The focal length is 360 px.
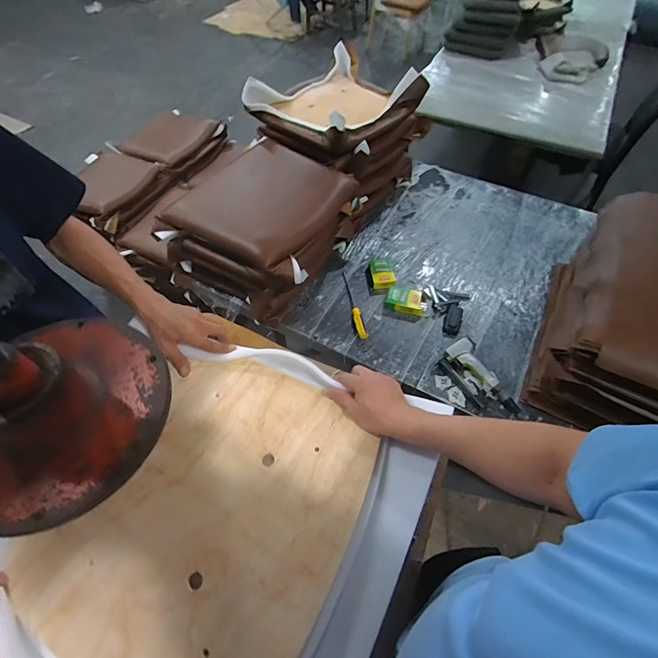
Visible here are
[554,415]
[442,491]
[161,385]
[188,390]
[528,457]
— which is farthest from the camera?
[442,491]

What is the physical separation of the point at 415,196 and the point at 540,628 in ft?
4.936

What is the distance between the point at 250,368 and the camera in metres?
0.650

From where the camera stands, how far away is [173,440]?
57.3cm

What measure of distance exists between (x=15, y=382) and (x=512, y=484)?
0.495 meters

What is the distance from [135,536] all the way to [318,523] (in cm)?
24.8

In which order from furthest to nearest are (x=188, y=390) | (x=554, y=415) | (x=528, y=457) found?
1. (x=554, y=415)
2. (x=188, y=390)
3. (x=528, y=457)

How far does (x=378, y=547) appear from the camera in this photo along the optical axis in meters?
0.503

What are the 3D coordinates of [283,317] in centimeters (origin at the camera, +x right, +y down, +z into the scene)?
(-14.8, -3.9, 118.8)

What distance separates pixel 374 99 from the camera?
54.38 inches

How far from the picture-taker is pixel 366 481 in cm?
53.9

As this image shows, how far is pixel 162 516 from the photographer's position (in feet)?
1.647

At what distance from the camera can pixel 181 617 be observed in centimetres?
44.6

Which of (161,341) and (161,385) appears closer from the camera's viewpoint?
(161,385)

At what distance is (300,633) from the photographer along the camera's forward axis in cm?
43.7

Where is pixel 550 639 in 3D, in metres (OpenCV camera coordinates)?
(0.130, 0.183, 0.214)

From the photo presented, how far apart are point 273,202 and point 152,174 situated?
3.372 ft

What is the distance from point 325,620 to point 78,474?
1.250ft

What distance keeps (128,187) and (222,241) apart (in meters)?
1.176

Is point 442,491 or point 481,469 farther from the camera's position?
point 442,491

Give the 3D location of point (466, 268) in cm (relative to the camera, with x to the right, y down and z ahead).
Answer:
(48.4, -21.4, 128.8)

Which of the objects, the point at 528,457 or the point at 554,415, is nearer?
the point at 528,457

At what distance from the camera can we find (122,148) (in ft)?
6.846
